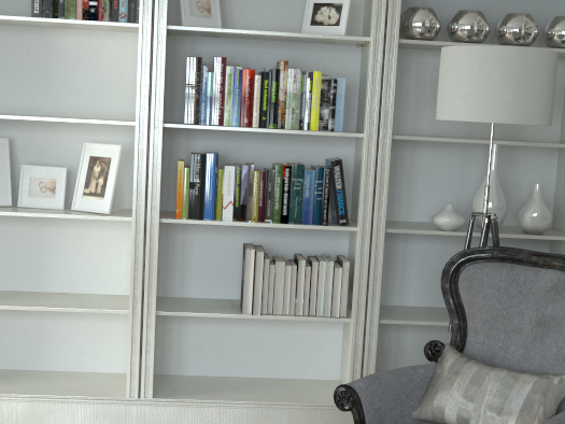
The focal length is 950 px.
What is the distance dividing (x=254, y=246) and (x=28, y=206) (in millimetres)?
1020

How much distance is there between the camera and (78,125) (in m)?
4.35

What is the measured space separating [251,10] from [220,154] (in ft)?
2.19

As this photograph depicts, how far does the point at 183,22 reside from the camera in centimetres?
405

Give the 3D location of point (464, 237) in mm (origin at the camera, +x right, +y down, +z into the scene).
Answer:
(866, 121, 4562)

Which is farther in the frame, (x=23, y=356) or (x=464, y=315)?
(x=23, y=356)

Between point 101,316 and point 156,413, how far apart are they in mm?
587

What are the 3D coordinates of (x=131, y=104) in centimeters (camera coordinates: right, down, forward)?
(-69, -49, 436)

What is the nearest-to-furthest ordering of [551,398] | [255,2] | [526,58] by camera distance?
[551,398] → [526,58] → [255,2]

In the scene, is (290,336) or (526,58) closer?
(526,58)

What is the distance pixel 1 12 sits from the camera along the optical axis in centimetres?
426

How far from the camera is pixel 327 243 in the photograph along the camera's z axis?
4508 mm

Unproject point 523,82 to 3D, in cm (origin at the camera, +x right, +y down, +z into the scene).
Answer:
(85, -46, 341)

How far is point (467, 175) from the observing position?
453 centimetres

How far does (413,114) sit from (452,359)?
1.50 metres

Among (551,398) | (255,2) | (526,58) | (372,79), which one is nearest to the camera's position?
(551,398)

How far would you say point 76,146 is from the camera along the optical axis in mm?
4359

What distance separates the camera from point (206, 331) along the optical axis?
14.8 feet

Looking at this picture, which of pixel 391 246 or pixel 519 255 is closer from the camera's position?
pixel 519 255

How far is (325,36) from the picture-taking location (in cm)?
407

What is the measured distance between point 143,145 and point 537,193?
1.75m

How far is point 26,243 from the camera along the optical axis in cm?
438

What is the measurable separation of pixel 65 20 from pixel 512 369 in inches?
89.1
